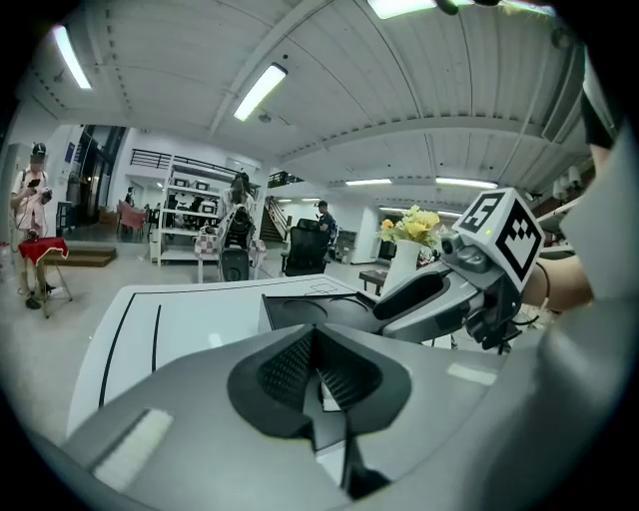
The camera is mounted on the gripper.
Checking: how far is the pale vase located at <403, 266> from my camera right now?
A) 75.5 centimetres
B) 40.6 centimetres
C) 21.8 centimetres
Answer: B
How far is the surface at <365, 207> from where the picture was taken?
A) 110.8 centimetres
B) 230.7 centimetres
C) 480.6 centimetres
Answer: C
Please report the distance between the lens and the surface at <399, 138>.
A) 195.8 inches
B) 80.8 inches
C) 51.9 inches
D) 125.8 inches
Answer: B
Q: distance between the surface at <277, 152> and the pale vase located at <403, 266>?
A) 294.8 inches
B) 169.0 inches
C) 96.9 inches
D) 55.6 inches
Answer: B
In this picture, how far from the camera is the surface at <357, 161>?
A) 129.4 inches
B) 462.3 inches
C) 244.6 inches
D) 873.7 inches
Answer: A
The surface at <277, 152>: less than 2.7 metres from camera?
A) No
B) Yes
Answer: A
